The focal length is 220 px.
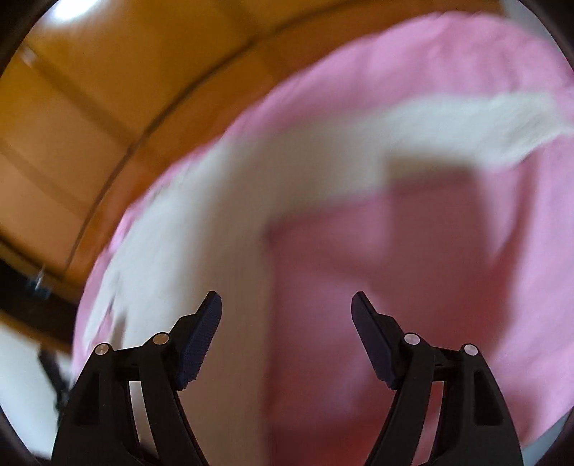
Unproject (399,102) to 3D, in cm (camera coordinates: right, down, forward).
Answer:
(15.6, -19.3, 23.8)

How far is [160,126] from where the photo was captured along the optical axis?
41.5 cm

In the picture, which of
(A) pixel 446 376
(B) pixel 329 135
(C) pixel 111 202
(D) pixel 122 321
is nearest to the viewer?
(A) pixel 446 376

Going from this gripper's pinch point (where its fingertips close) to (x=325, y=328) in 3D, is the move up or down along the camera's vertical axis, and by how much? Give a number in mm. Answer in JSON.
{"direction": "down", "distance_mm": 36}

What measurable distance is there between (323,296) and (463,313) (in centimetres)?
12.0

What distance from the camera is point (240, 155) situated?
35.2 cm

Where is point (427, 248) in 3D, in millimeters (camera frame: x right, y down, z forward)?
(115, 6, 159)

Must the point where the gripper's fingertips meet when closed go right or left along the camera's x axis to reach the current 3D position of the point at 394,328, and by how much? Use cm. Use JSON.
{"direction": "right", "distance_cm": 4.4}

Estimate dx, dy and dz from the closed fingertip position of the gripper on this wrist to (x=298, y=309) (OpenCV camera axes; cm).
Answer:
(0.8, 2.6, 6.5)

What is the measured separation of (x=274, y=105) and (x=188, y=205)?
0.25 m

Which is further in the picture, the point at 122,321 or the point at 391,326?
the point at 122,321

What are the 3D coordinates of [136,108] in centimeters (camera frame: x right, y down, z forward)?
(-34.7, -30.5, 35.5)

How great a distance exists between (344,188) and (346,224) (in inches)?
1.78

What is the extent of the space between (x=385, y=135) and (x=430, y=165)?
0.07m

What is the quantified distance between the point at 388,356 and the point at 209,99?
52.5cm

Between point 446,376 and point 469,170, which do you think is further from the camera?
point 469,170

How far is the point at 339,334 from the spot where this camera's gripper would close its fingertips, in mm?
66

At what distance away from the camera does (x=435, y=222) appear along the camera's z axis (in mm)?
163

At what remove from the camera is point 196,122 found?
434 mm

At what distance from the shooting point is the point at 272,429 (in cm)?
15.1

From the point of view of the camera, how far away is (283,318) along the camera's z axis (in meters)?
0.20

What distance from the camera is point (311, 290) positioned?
0.20 meters

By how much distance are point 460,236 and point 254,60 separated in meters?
0.47

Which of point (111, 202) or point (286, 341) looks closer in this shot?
point (286, 341)

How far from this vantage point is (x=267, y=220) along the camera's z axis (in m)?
0.26

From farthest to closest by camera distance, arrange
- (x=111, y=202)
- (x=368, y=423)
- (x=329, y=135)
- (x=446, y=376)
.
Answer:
(x=111, y=202), (x=329, y=135), (x=368, y=423), (x=446, y=376)

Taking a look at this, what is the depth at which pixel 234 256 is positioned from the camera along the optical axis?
0.838 feet
